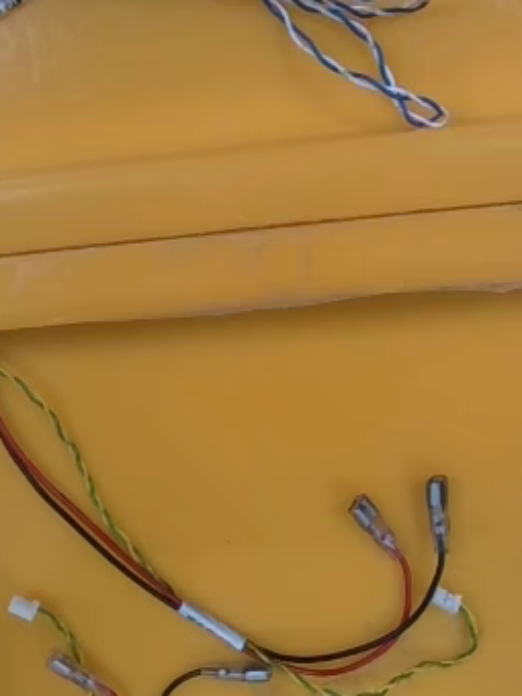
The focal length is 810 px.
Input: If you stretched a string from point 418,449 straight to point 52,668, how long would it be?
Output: 136 millimeters.
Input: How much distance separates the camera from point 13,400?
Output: 238 millimeters.
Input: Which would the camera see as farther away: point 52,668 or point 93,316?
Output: Point 52,668.
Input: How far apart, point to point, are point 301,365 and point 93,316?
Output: 79 millimeters.
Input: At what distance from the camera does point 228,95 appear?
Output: 219 millimeters.
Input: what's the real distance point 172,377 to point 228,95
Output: 79 millimeters.
